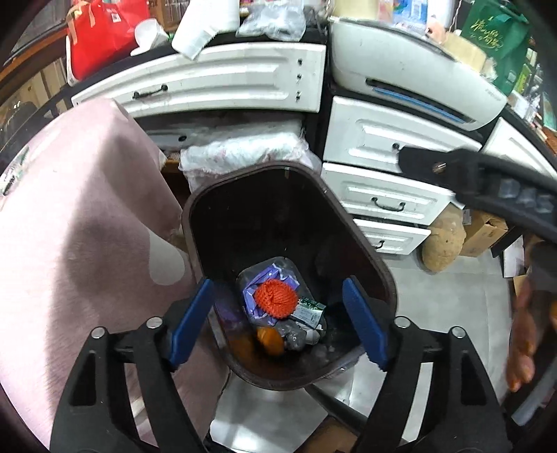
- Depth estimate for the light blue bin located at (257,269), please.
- not in frame
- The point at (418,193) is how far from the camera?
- 0.523 m
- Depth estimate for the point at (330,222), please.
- 0.315 m
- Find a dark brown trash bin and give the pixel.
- (352,227)
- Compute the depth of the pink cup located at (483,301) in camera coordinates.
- no pink cup in view
